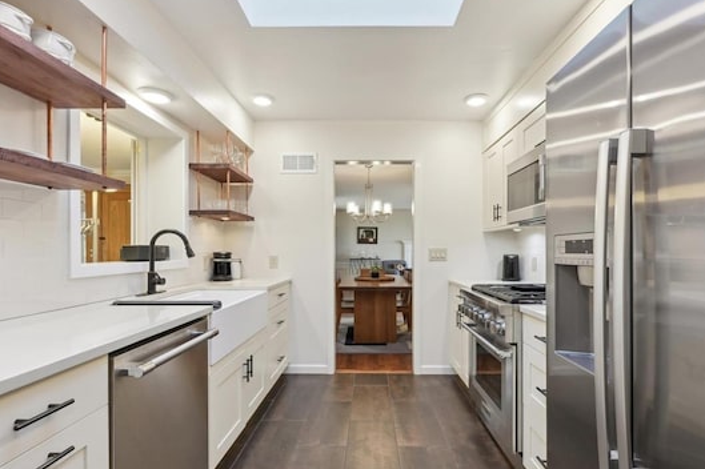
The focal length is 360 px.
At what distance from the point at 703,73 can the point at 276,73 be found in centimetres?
243

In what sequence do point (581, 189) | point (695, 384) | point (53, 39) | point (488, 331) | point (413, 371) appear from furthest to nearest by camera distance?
point (413, 371) → point (488, 331) → point (53, 39) → point (581, 189) → point (695, 384)

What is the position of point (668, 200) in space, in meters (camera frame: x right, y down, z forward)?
(0.63, -0.07, 0.70)

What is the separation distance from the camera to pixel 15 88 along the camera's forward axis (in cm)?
140

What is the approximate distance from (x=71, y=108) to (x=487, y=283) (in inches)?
115

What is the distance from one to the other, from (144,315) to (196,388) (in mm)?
379

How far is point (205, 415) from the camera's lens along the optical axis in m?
1.61

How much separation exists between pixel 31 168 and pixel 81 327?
549mm

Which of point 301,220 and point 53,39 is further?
point 301,220

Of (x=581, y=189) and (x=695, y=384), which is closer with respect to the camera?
(x=695, y=384)

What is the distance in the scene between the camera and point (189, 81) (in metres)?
2.22

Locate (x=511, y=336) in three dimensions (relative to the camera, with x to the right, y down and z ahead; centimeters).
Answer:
(86, 55, 189)

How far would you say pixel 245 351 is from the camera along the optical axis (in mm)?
2154

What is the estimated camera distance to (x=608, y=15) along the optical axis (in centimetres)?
160

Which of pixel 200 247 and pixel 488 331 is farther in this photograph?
pixel 200 247

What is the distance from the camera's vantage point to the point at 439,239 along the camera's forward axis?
3.44 m

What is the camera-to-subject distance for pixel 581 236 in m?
1.01

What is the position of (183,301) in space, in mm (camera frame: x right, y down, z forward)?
(-827, 333, 1764)

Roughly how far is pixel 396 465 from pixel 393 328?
2.56 meters

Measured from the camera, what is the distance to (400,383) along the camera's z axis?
124 inches

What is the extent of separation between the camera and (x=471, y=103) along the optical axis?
303 centimetres

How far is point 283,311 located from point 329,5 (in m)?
2.33

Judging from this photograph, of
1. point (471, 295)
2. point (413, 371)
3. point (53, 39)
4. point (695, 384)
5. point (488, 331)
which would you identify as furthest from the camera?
point (413, 371)
